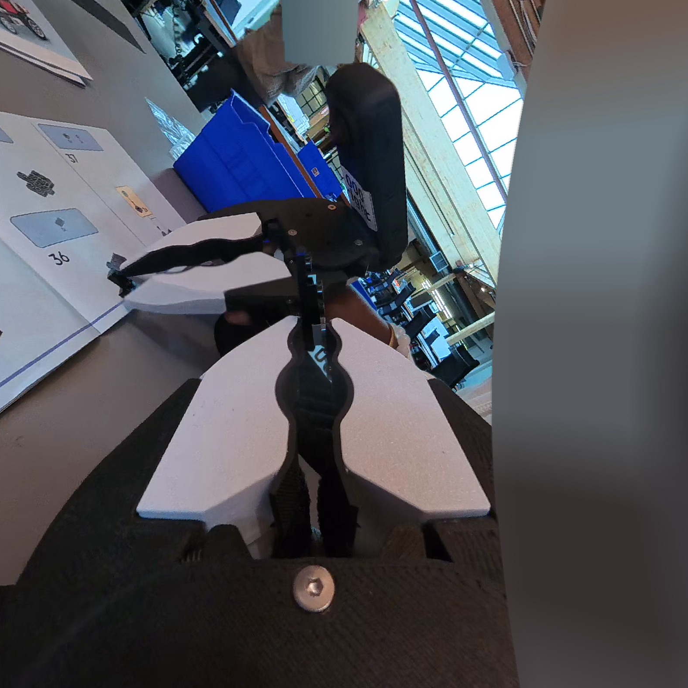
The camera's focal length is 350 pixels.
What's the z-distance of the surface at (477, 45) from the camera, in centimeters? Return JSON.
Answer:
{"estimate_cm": 520.7}
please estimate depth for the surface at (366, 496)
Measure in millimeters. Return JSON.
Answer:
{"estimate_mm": 69}
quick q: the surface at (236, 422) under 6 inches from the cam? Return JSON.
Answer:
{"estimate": true}
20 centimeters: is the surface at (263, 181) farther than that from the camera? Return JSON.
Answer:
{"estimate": true}
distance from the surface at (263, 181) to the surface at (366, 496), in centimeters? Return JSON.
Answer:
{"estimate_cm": 38.2}
